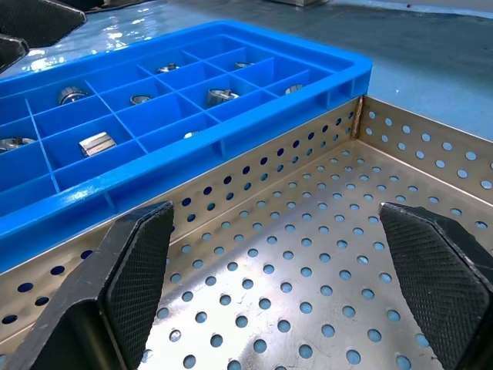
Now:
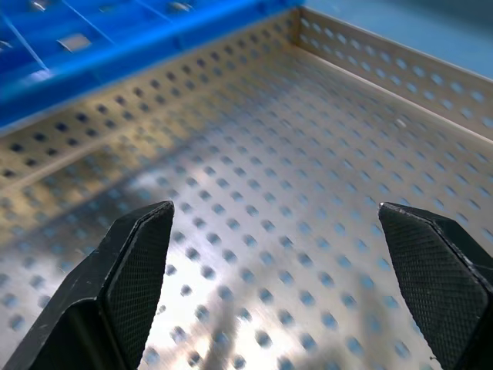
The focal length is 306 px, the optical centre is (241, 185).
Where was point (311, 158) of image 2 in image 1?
[410, 321]
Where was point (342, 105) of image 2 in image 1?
hidden
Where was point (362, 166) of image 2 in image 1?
out of view
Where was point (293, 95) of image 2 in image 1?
[365, 210]
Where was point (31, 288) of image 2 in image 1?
out of view
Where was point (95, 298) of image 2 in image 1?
on the gripper
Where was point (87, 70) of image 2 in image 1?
[100, 192]
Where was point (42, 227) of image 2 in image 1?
out of view
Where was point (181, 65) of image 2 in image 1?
[221, 172]
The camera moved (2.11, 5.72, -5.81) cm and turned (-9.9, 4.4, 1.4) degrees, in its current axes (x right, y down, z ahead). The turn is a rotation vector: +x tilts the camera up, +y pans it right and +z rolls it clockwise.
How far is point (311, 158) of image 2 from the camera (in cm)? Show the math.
Match in image 1: (410, 321)
Lens distortion: small
Without the rotation = (410, 321) rotated by (9.9, -4.4, -1.4) degrees = (375, 255)
Disparity in y = 255 − 158 = 97 px
Pixels from centre = 255 − 185 = 70 px
Depth = (focal length × move down − pixels from centre × move ahead) / disparity = (306 × 5.72 − 70 × (-5.81)) / 97 = (1750.32 − (-406.7)) / 97 = 2157.02 / 97 = 22.2 cm
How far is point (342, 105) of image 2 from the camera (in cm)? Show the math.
Match in image 1: hidden, so can't triangulate
Estimated depth ≈ 25.3 cm
